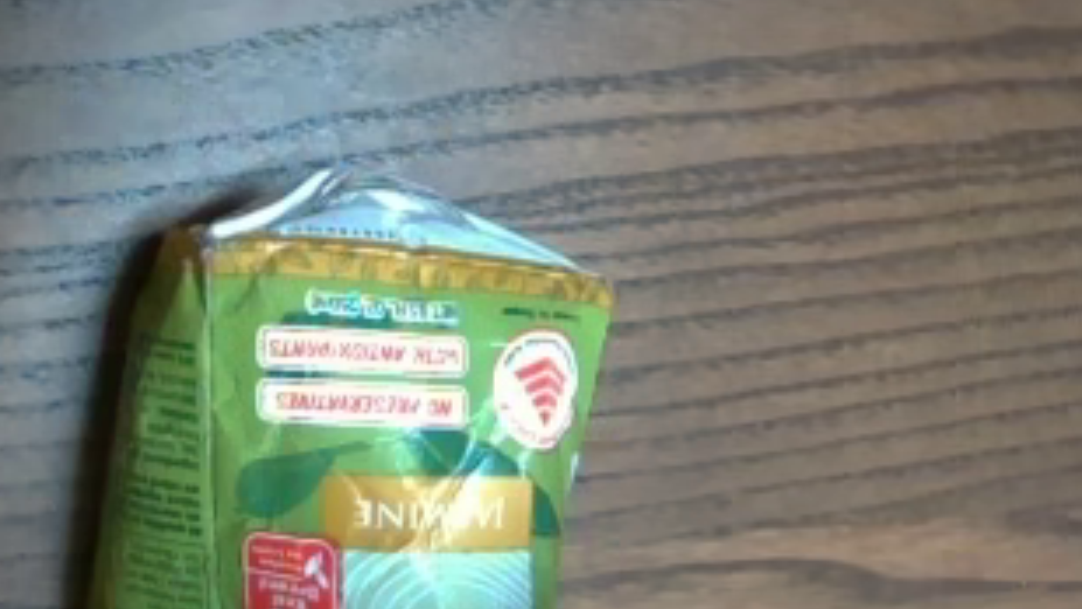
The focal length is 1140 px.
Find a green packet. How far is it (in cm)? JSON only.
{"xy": [362, 362], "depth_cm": 13.1}
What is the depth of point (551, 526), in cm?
14.0
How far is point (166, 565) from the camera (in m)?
0.138
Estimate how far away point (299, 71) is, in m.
0.172
